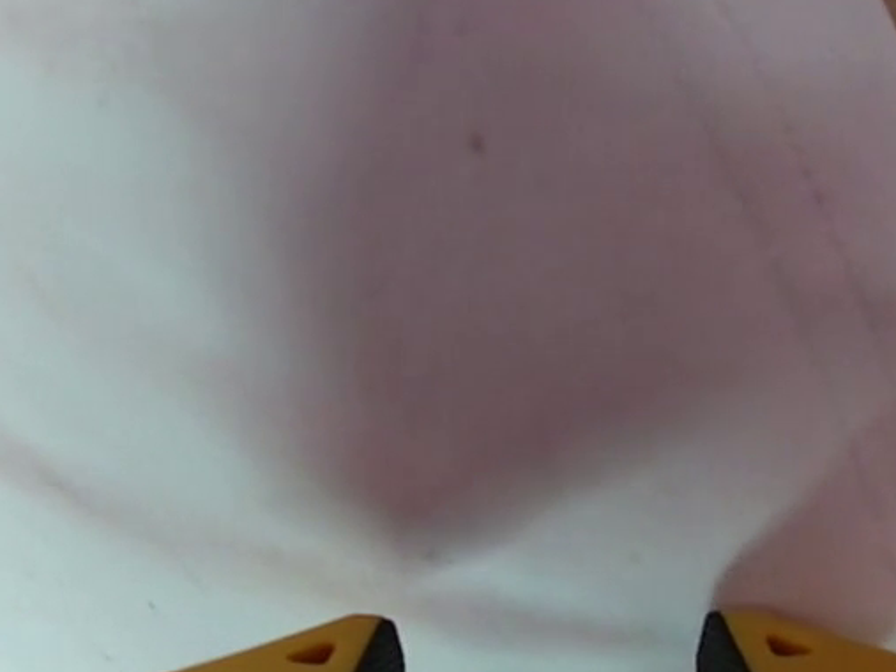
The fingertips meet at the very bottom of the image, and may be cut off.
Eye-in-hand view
(1) To center the gripper's aim on the shirt @ 165,163, which vertical direction in the camera picture? Reply in plain English.
Solution: Go up to aim at the shirt @ 165,163.
(2) lateral delta fingertips to the shirt @ 165,163
Give it in inches. Reply in plain English.
Solution: Should be 2.1 inches to the left.
(3) I want to know how far the shirt @ 165,163 is from the camera. Give it in inches. Reply in plain English.
Solution: The camera is 3.5 inches from the shirt @ 165,163.
